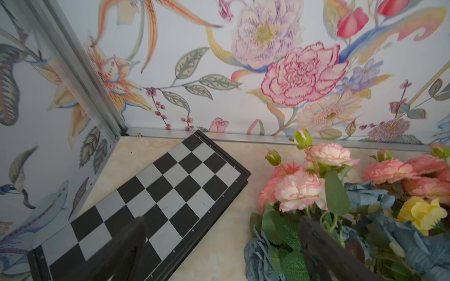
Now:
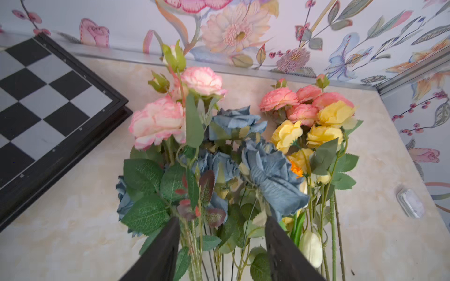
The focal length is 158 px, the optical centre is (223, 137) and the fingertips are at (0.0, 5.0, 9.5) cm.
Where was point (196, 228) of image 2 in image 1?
out of view
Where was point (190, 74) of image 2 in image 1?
[319, 150]
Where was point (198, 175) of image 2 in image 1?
[343, 245]
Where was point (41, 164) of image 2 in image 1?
[202, 222]
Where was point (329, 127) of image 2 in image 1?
out of view
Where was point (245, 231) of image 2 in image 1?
out of view
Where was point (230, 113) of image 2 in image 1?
[355, 188]
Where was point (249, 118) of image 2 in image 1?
[375, 193]
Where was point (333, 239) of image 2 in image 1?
out of view
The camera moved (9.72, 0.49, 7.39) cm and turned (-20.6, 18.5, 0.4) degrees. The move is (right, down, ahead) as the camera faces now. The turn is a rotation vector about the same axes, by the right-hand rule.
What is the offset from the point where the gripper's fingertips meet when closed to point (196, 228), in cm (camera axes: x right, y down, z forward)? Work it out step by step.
In image 1: out of view, so can't triangulate
Depth by eye ≈ 17.8 cm
Right of the camera ≈ -3.0 cm
Down from the camera ≈ 9.6 cm
Offset = (right, down, depth) − fingertips = (-3.0, 9.6, 17.8) − (0.0, 5.0, 9.5) = (-3.0, 4.6, 8.3) cm
Would the fingertips close on that exact spot? no
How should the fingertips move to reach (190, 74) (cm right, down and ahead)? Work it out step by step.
In image 1: (319, 150)
Lens distortion: small
With the camera's turn undone = (319, 150) rotated by (20.6, -18.5, -0.4) degrees = (260, 93)
Parallax in x = 260 − 190 = 70 px
Pixels from centre = 260 − 223 = 37 px
Depth = (focal length × move right − pixels from centre × move ahead) ÷ parallax = (158 × 9.72 − 37 × 7.39) ÷ 70 = (1535.76 − 273.43) ÷ 70 = 1262.33 ÷ 70 = 18.0 cm
Right of the camera ≈ -3.7 cm
Down from the camera ≈ -6.7 cm
Offset = (right, down, depth) − fingertips = (-3.7, -6.7, 18.0) − (0.0, 5.0, 9.5) = (-3.7, -11.7, 8.5) cm
Would the fingertips close on that exact spot? no
